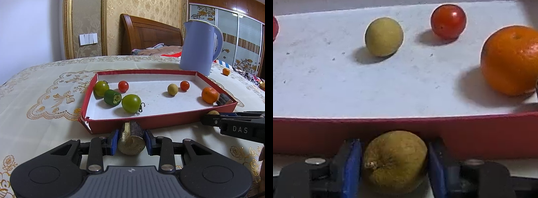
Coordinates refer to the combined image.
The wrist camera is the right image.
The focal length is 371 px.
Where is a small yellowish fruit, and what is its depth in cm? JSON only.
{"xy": [394, 161], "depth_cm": 13.0}
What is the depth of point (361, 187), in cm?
17.1
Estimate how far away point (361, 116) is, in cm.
21.5
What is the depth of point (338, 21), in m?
0.327
